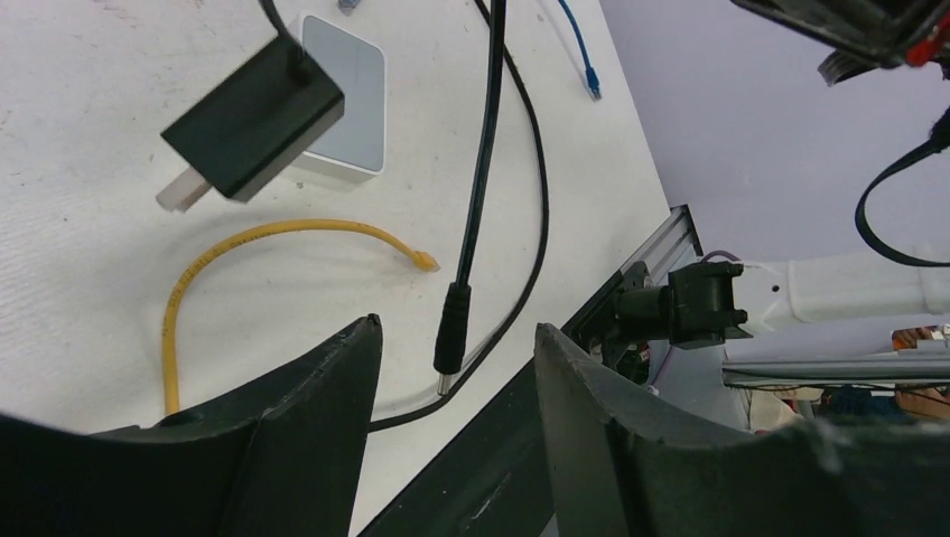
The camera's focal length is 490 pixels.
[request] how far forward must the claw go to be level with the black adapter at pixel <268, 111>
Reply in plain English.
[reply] The forward distance from the fingertips along the gripper's axis to the black adapter at pixel <268, 111> is 4.4 centimetres.
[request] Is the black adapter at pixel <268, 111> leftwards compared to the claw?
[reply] Yes.
